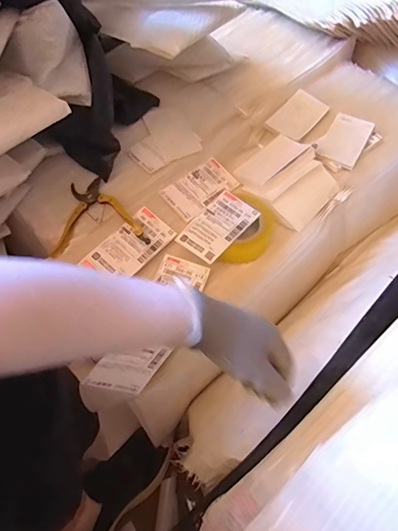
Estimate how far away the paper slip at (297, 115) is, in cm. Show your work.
Edge pixels: (279, 134), (316, 98)
Actual size ≈ 10.2 cm
Apparent size = sqrt((316 - 279)^2 + (134 - 98)^2) = 52 px
Focal length ≈ 400 px
Distance = focal length * actual size / apparent size = 400 * 10.2 / 52 = 78.5 cm
